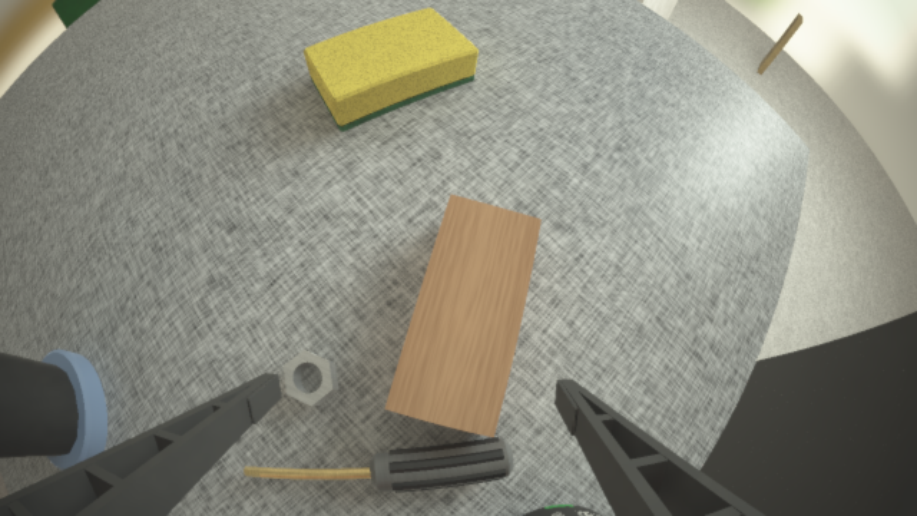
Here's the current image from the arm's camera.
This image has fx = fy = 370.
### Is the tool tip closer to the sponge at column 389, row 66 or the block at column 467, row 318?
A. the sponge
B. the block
B

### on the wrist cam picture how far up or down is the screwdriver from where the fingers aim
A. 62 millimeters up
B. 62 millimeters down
B

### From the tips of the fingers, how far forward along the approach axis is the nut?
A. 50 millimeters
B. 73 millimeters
B

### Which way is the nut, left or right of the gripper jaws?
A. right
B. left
B

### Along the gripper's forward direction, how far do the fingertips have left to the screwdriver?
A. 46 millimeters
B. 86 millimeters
A

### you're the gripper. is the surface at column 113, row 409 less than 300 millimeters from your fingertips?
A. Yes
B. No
A

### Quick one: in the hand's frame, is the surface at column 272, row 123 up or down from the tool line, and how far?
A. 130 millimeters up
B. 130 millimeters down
A

